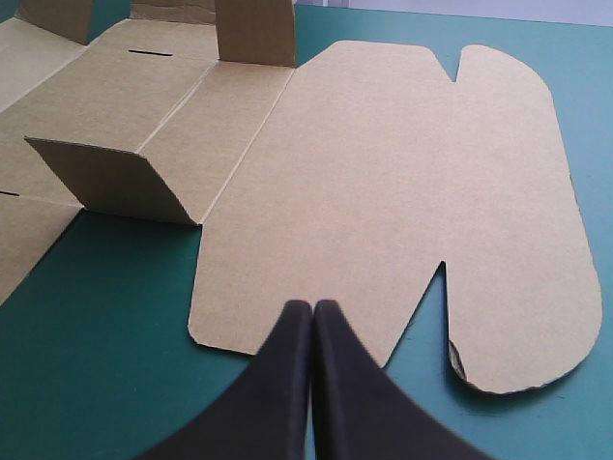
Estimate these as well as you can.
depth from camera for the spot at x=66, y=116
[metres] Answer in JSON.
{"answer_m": 0.477}
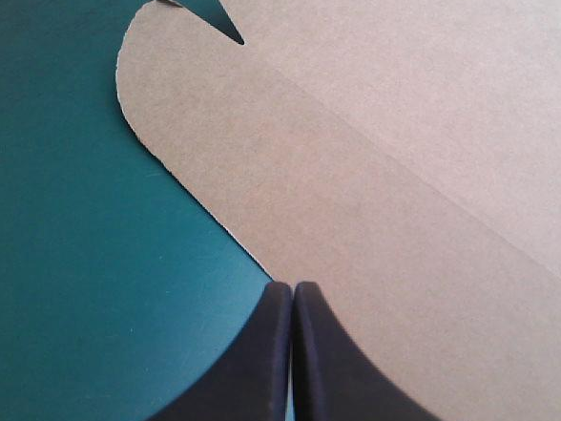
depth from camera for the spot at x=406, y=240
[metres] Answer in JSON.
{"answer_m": 0.278}
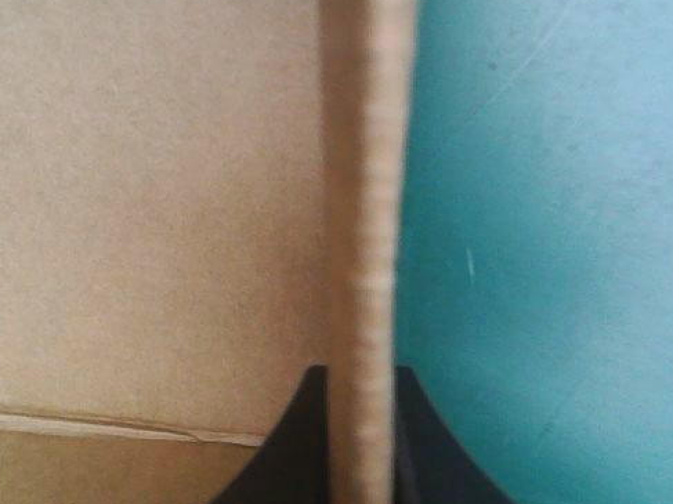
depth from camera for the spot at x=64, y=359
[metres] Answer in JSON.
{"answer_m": 0.213}
